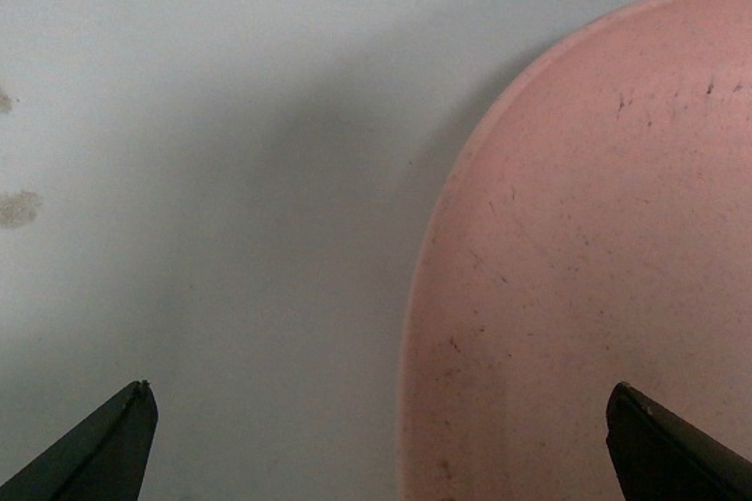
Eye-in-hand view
- Relative to my fingertips, how far to the side is the pink plate at (598, 319)? I need it in mm. Use signs: + is right.
= 58
- If I'm looking through this camera, how far away is the pink plate at (598, 319)? I need it in mm.
= 133
